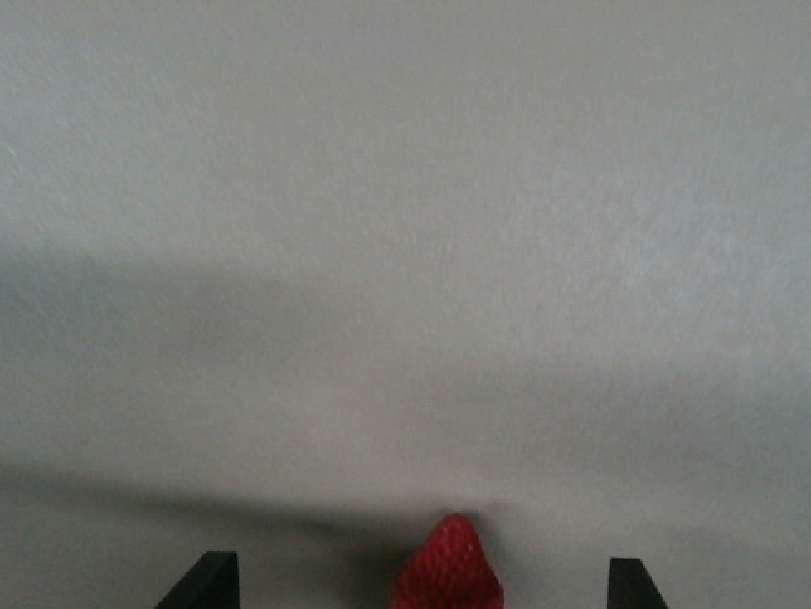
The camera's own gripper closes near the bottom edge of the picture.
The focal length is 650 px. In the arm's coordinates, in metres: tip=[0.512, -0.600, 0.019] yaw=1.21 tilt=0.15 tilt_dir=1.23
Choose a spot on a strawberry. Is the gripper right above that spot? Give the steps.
Strawberry: pixel (446, 594)
Spot straight below the gripper: (422, 586)
Error right in the image ≈ 0.006 m
Error up in the image ≈ -0.002 m
Image right, in the arm's axes = (cos(yaw), sin(yaw)) = (cos(1.21), sin(1.21)) = (0.353, 0.936)
Image up, in the arm's axes = (-sin(yaw), cos(yaw)) = (-0.936, 0.353)
Move = error right * image right + error up * image up = 0.006 * (0.353, 0.936) + (-0.002) * (-0.936, 0.353) = (0.004, 0.005) m
Goal = tip + move = (0.512, -0.600) + (0.004, 0.005) = (0.516, -0.595) m
Distance to move = sqrt(0.004^2 + 0.005^2) = 0.006 m
Lined up (within 0.02 m)? 0.006 < 0.02, so yes
